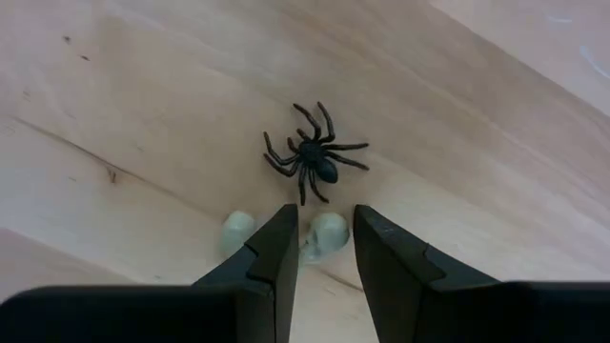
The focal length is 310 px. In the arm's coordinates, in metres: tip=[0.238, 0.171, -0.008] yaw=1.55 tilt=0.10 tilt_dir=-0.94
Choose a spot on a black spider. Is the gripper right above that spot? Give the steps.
Black spider: at (315, 156)
Going straight down, the gripper lands at: (333, 221)
Gap right in the image ~ -0.007 m
Gap up in the image ~ 0.026 m
Image right, in the arm's axes = (cos(yaw), sin(yaw)) = (cos(1.55), sin(1.55)) = (0.021, 1.000)
Image up, in the arm's axes = (-sin(yaw), cos(yaw)) = (-1.000, 0.021)
Move = gap right * image right + gap up * image up = -0.007 * (0.021, 1.000) + 0.026 * (-1.000, 0.021) = (-0.026, -0.006) m
New position = tip + move = (0.238, 0.171) + (-0.026, -0.006) = (0.212, 0.165) m
Distance to move = sqrt((-0.026)**2 + (-0.006)**2) = 0.027 m
Lined up (within 0.02 m)? 0.027 >= 0.02, so no
